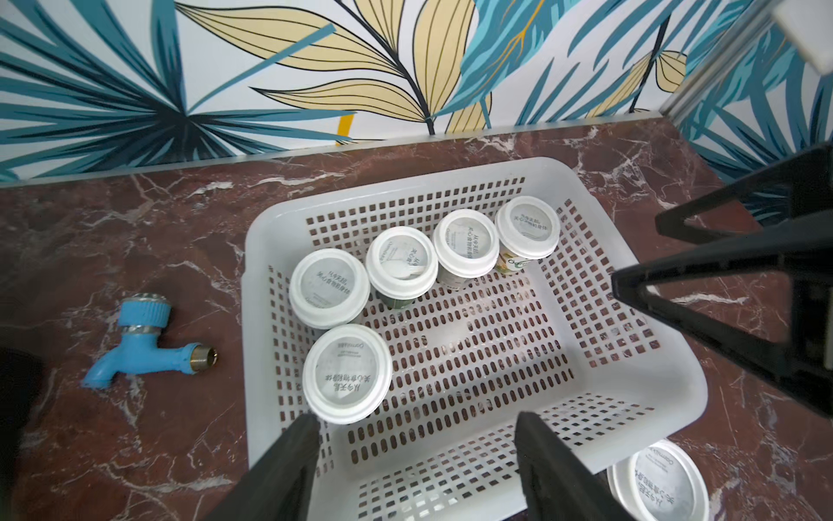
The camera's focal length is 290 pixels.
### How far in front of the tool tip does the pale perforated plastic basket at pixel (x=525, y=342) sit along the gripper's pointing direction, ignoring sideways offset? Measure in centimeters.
20.3 cm.

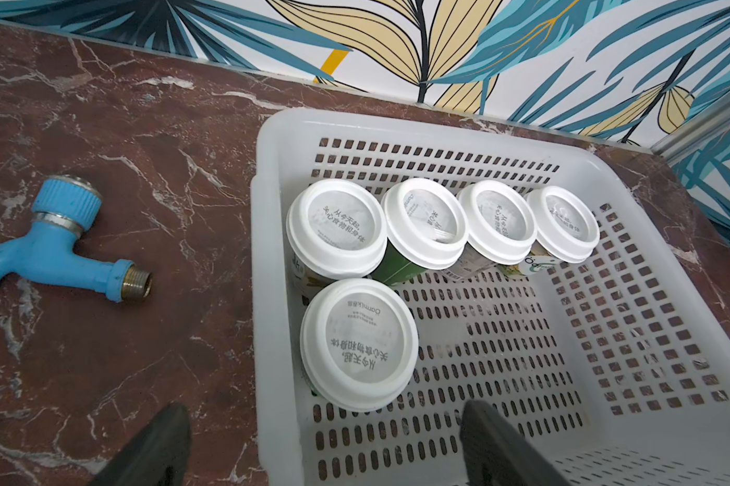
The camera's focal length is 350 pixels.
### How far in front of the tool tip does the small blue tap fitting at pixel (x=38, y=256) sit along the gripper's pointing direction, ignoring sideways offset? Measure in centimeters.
13.4 cm.

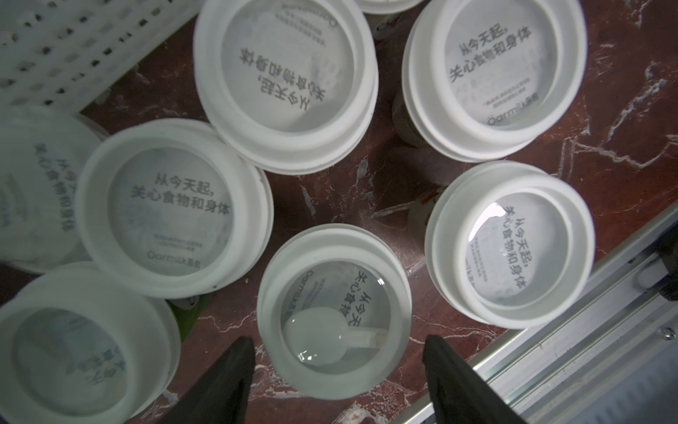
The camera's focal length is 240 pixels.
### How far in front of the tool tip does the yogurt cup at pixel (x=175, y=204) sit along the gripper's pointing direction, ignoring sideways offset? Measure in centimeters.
3.0 cm.

